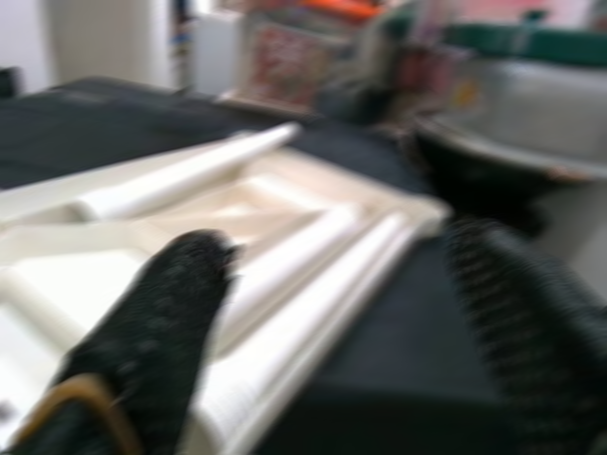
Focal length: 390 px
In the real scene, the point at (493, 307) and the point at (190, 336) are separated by 6.1 cm, point to point.
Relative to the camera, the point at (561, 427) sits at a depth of 6.0 cm.
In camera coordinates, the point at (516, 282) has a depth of 7.1 cm.
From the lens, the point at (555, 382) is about 6.1 cm away.
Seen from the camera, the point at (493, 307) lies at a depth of 7.8 cm.
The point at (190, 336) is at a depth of 7.3 cm.
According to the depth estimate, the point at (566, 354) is 5.9 cm from the camera.
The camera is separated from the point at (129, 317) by 6.2 cm.
